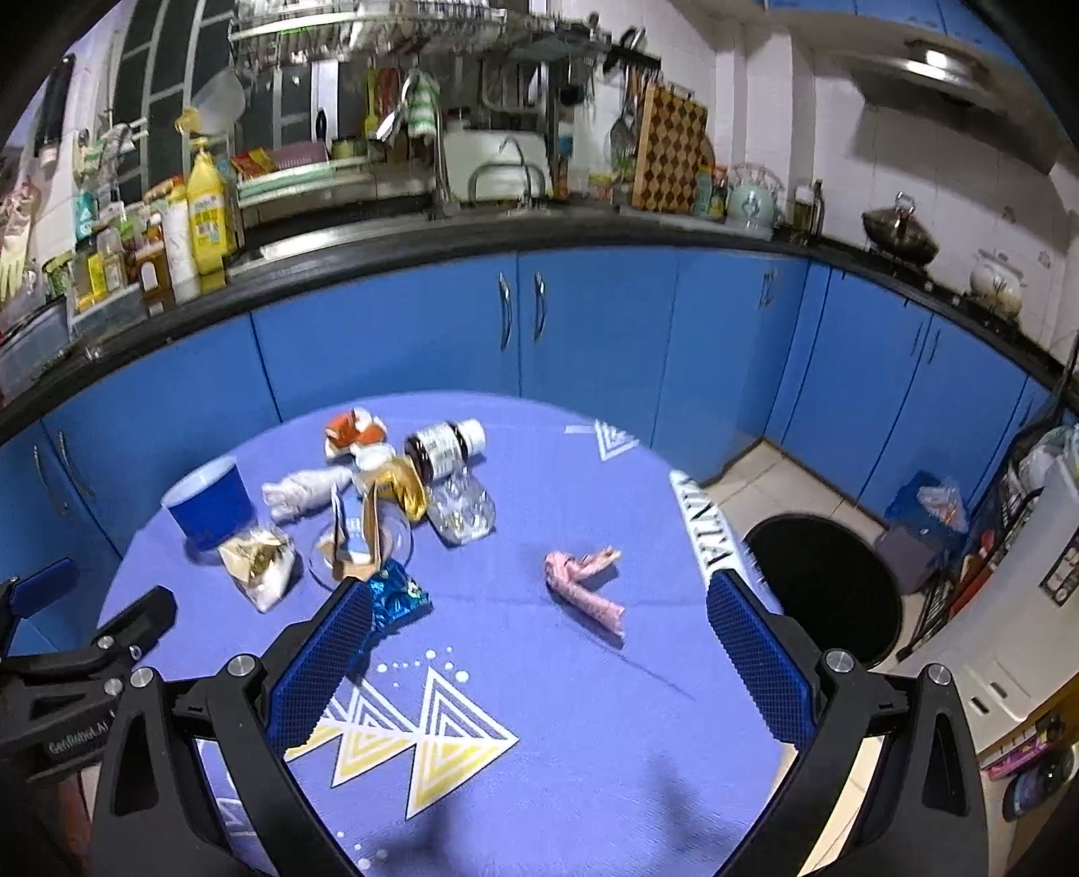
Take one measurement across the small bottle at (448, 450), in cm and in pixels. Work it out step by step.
Real span ≈ 4.4 cm
Endpoints: (435, 424), (458, 468)
Span in pixels = √((458 - 435)² + (468 - 424)²) = 50 px
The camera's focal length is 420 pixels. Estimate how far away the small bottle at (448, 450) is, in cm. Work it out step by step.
Distance = focal length · real span / span in pixels = 420 · 4.4 / 50 = 37.0 cm
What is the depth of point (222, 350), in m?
0.382
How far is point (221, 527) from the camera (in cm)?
25.9
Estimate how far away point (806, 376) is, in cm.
119.7
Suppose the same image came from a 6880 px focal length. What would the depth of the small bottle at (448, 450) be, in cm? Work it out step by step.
Distance = focal length · real span / span in pixels = 6880 · 4.4 / 50 = 605.4 cm
